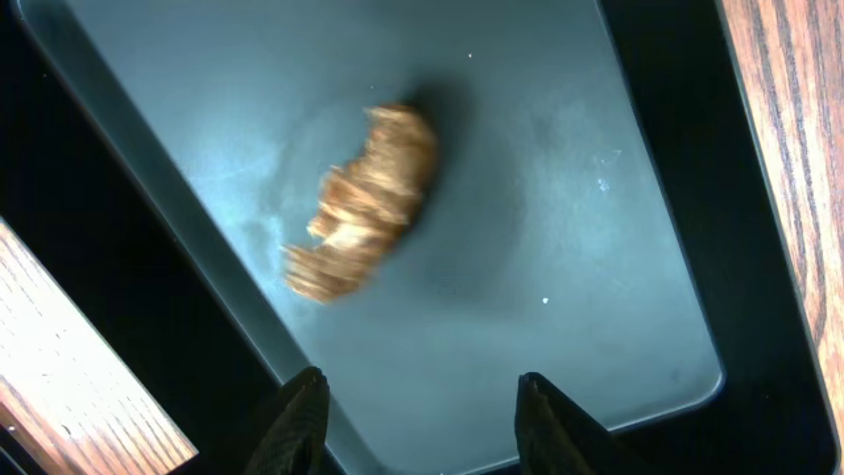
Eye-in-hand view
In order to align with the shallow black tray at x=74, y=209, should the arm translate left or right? Left.
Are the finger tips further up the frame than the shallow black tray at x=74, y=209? No.
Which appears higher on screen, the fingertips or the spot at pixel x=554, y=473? The fingertips.
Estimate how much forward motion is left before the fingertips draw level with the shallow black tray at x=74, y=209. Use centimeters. Approx. 6.0 cm.
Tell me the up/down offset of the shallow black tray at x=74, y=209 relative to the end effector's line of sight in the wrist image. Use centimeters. Up: 1.9 cm.
